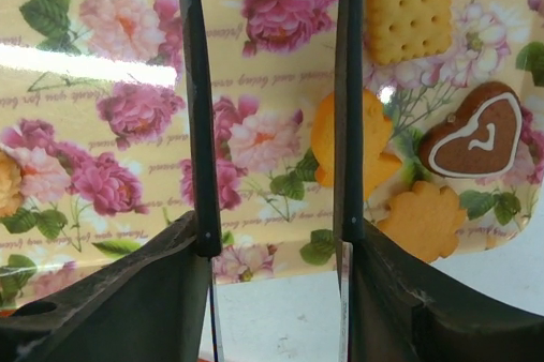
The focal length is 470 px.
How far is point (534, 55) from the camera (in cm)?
20.3
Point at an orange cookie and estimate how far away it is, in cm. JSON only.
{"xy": [423, 223], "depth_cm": 22.8}
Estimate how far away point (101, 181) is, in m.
0.215
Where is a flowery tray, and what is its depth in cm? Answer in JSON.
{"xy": [5, 29], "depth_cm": 17.8}
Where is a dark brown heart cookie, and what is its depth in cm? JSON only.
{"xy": [467, 150], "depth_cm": 21.5}
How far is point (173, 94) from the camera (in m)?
0.197
